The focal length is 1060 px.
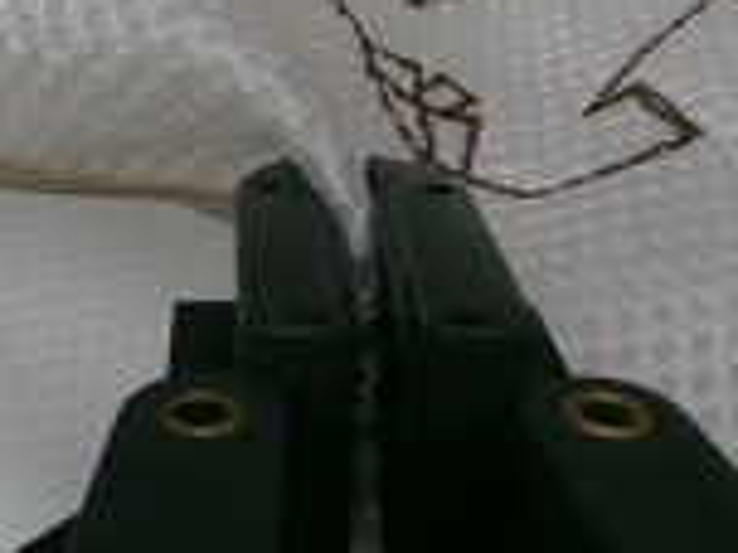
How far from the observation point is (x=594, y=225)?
153mm

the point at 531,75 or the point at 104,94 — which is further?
the point at 531,75

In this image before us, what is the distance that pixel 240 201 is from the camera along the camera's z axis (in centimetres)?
9.8

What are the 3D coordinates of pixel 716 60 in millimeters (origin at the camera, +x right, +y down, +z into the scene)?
(56, -36, 178)

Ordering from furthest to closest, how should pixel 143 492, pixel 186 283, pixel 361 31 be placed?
1. pixel 361 31
2. pixel 186 283
3. pixel 143 492

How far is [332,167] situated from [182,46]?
2.3cm

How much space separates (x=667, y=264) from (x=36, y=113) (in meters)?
0.084

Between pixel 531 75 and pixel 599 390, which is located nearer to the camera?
pixel 599 390

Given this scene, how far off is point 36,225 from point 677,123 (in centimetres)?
10.0

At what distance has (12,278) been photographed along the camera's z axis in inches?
6.20

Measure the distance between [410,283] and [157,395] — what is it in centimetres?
2.3

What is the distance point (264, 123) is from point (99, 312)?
2.03 inches

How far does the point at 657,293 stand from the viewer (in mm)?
139

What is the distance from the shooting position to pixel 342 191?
0.105m

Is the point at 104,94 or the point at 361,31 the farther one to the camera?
the point at 361,31

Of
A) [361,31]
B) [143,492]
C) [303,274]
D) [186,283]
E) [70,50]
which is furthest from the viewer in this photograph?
[361,31]

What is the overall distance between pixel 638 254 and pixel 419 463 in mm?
74

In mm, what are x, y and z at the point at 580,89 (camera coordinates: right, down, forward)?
(34, -31, 175)

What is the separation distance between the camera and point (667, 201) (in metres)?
0.155

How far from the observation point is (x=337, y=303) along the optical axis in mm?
84

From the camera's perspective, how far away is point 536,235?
6.02 inches

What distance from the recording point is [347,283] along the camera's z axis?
0.090 meters

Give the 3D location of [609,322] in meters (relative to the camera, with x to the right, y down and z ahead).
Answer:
(0.029, 0.005, 0.135)
